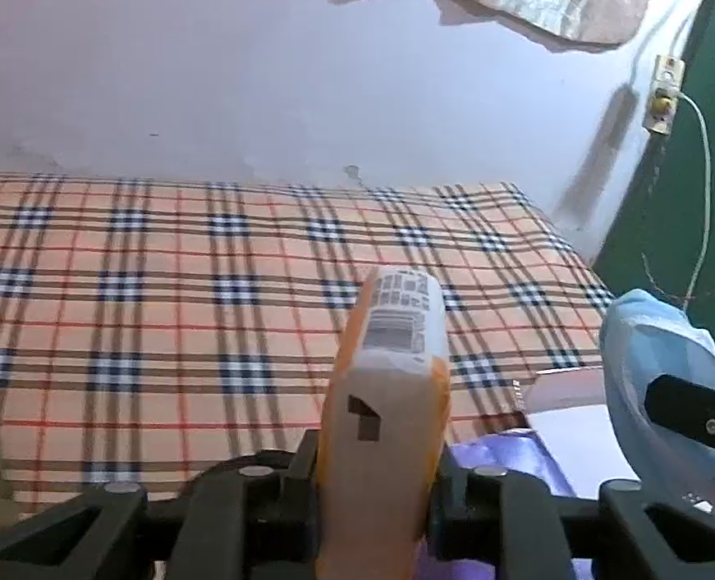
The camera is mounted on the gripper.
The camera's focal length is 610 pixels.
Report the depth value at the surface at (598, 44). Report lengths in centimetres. Roughly 109.6 centimetres.
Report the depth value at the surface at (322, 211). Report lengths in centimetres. Roughly 65.7 centimetres.
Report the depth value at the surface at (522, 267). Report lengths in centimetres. Roughly 65.8 centimetres.
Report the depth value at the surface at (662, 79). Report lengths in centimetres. Roughly 104.6 centimetres.
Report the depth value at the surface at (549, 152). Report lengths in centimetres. Roughly 123.5 centimetres.
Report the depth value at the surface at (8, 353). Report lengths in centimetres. Roughly 40.0 centimetres.
